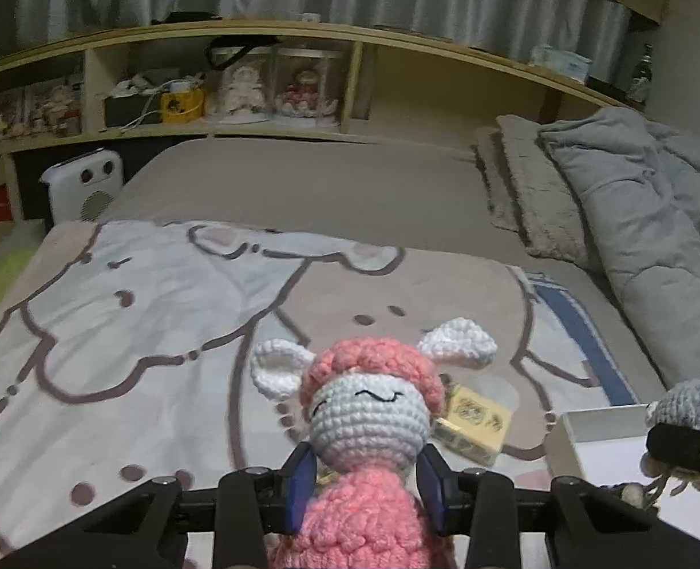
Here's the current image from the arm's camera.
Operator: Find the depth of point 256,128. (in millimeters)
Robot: That's 1018 mm.
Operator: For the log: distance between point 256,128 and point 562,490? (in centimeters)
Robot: Roughly 107.6 cm in a straight line.
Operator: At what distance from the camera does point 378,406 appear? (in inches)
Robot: About 4.9 in from the camera.
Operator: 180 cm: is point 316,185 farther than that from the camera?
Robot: Nope.
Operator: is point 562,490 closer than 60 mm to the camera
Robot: Nope.
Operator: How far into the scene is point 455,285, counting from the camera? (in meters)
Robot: The camera is 0.543 m from point 455,285.
